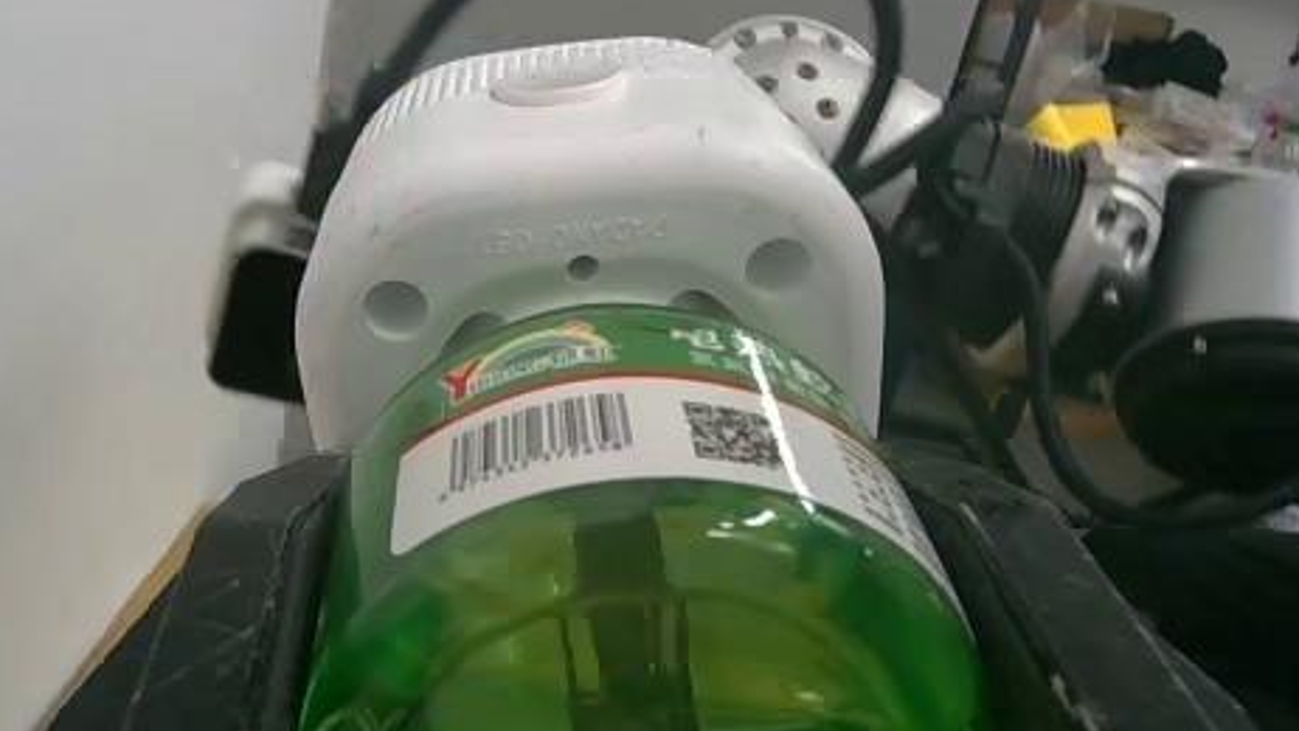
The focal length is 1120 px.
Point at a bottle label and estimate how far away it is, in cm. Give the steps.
Position in the image: (611, 395)
Opposite edges: (389, 422), (877, 457)
Apparent size = √((877 − 389)² + (457 − 422)²) = 489 px
Physical size ≈ 3.3 cm
Distance = focal length × physical size ÷ apparent size = 1120 × 3.3 ÷ 489 = 7.6 cm
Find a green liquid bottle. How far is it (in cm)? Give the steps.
Position in the image: (656, 603)
Opposite edges: (319, 641), (971, 641)
Apparent size = 971 − 319 = 652 px
Physical size ≈ 3.9 cm
Distance = focal length × physical size ÷ apparent size = 1120 × 3.9 ÷ 652 = 6.7 cm
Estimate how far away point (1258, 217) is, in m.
0.263
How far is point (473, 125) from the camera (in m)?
0.105
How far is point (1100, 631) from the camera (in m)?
0.065
